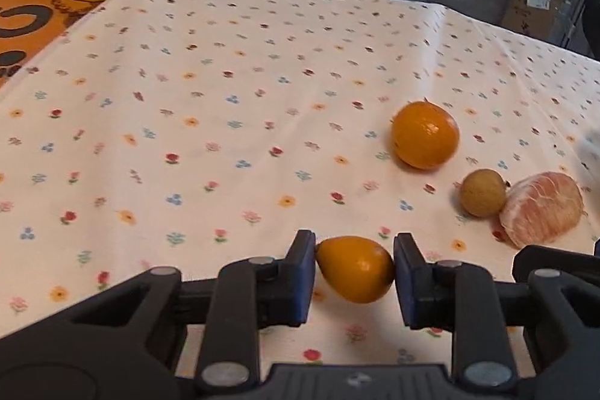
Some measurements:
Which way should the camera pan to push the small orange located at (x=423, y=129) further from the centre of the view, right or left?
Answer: Left.
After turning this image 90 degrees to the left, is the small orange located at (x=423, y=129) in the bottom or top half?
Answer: Top.
